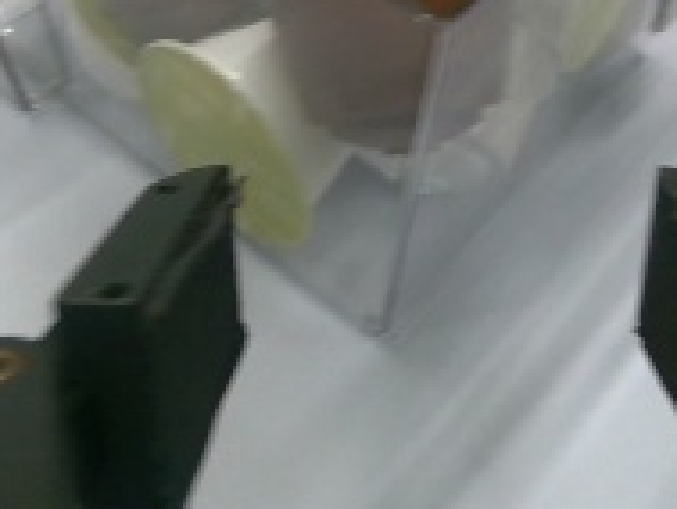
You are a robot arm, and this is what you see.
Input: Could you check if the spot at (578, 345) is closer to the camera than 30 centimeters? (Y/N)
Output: Y
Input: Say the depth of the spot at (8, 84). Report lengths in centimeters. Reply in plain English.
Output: From the lens, the spot at (8, 84) is about 23.2 centimeters away.
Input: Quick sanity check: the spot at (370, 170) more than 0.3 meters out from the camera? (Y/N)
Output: N
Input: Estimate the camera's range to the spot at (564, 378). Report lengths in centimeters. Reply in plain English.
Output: The range from the camera to the spot at (564, 378) is 18.1 centimeters.
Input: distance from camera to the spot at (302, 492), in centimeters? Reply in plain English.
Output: Relative to the camera, the spot at (302, 492) sits at a depth of 16.7 centimeters.
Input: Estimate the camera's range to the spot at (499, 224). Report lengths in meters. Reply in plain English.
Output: The depth of the spot at (499, 224) is 0.206 meters.
